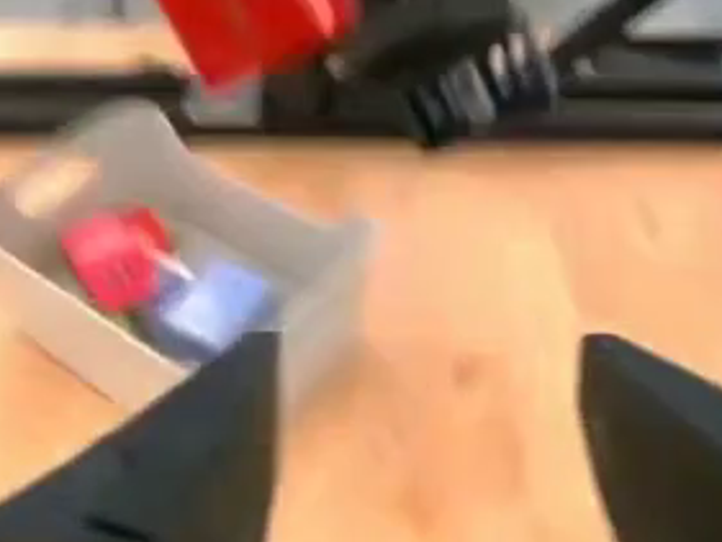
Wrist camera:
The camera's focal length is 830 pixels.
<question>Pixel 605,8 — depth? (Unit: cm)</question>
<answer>55.2 cm.</answer>
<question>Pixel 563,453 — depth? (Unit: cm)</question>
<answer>41.0 cm.</answer>
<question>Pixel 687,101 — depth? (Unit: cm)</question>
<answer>61.4 cm.</answer>
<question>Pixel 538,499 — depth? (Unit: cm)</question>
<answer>39.3 cm.</answer>
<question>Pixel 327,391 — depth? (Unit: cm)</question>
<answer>43.3 cm.</answer>
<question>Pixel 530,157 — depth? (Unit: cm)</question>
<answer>57.8 cm.</answer>
